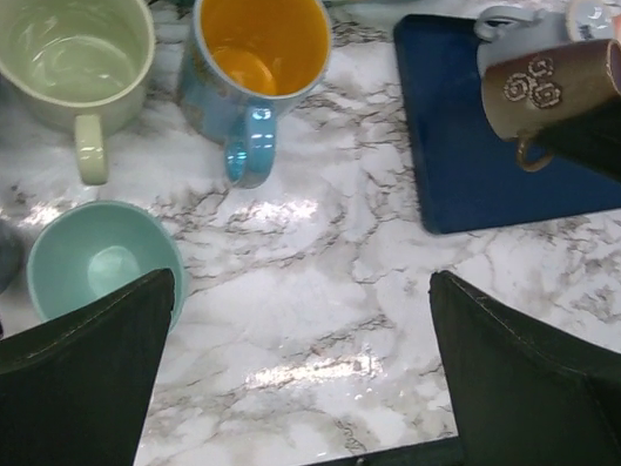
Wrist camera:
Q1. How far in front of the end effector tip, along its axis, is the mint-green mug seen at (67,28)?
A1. 225 mm

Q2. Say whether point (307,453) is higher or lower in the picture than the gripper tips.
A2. Lower

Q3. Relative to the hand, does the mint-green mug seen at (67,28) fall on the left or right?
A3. Left

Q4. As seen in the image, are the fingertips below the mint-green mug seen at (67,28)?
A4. Yes

